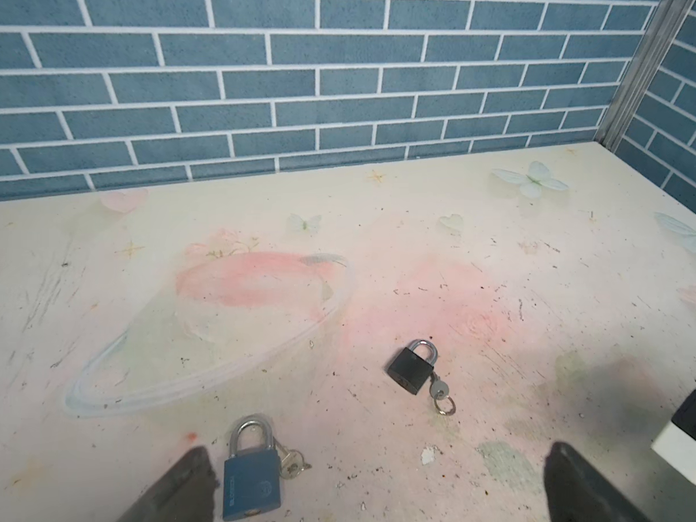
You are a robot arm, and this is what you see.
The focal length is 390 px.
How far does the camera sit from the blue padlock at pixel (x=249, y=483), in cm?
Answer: approximately 27.1 centimeters
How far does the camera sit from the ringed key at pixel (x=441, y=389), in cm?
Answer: approximately 34.4 centimeters
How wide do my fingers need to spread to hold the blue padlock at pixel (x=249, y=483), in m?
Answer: approximately 0.039 meters
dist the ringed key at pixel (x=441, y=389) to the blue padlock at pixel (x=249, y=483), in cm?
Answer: approximately 16.7 centimeters
